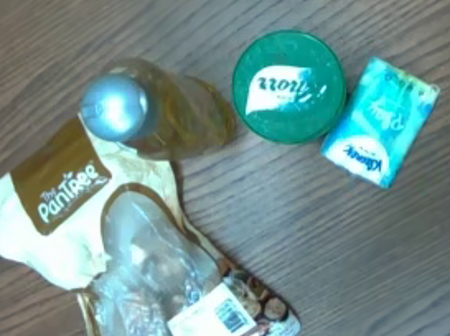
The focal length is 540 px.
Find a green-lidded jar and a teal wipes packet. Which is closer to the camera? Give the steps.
Green-lidded jar: at (290, 86), depth ~ 29.9 cm
Teal wipes packet: at (371, 139), depth ~ 35.1 cm
Comparison: 29.9 < 35.1
Answer: green-lidded jar
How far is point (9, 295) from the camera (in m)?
0.427
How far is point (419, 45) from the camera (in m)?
0.372
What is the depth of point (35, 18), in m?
0.426
